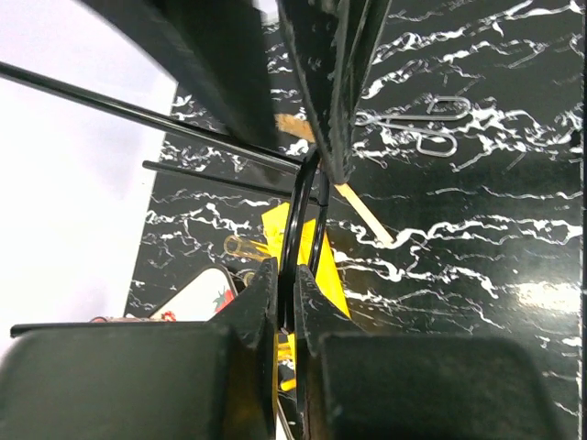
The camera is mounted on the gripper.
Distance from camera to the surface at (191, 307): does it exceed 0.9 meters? no
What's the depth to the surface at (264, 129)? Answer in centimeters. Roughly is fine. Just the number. 13
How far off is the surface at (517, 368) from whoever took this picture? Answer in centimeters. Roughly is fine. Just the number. 3
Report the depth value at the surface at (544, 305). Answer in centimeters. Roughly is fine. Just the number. 35
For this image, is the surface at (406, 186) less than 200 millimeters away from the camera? no
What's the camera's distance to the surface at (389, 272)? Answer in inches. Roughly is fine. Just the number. 17
